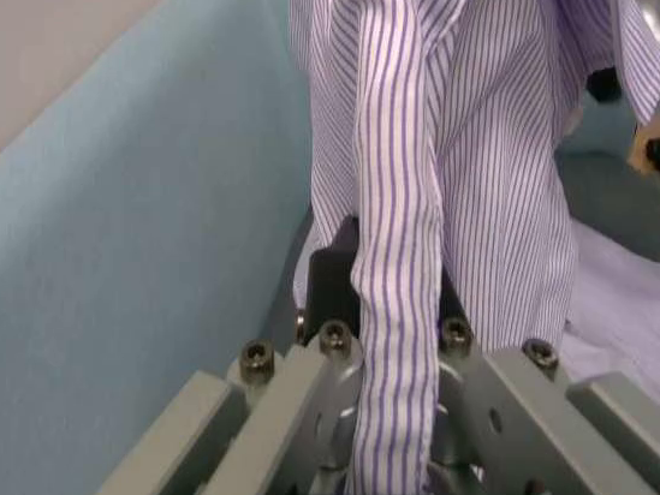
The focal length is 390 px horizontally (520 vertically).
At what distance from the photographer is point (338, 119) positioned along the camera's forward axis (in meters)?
0.145

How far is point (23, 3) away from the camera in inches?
17.06

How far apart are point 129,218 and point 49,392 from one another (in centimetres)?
17.6

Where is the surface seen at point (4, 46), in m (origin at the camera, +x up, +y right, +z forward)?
(0.162, -0.350, 0.416)

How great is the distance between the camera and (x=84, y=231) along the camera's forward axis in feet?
1.525

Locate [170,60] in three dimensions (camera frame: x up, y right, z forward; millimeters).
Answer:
(208, -237, 575)

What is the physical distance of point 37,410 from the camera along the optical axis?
424 millimetres

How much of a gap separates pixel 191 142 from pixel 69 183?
0.184 m

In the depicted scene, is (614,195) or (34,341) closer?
(34,341)

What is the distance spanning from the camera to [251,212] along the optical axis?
0.711 meters

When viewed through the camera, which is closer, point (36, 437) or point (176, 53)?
point (36, 437)

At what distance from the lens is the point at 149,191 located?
536 millimetres

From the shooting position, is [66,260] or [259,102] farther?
[259,102]

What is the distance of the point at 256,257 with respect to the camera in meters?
0.719

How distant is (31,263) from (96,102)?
0.169 meters

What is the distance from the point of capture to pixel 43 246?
16.87 inches

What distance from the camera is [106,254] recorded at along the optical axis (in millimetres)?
488

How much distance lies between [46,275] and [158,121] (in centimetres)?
20.8

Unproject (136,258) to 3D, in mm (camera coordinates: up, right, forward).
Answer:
(-11, -260, 522)

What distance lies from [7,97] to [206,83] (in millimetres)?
259

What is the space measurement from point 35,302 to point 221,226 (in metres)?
0.275
